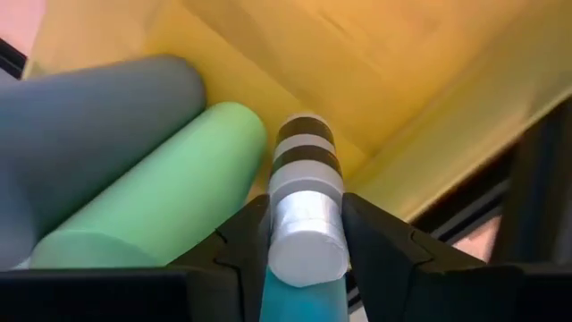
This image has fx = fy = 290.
Guess how far the white cap is from the lens. I need it in centimeters. A rough figure will do.
9 centimeters
Along the viewing direction, how far away is pixel (221,121)? I need it in centimeters. A rough figure will do.
16 centimeters
Say how far pixel (420,208) is from the grey-blue bottle @ (89,134). I need it in centimeters. A rough figure will do.
15 centimeters
